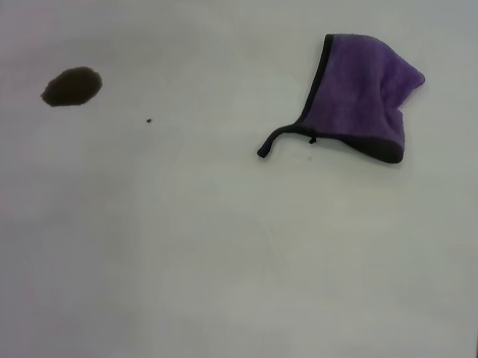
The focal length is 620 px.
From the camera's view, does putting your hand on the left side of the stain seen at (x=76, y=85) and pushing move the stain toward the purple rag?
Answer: Yes
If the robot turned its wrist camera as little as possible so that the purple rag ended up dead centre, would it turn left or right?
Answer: Right
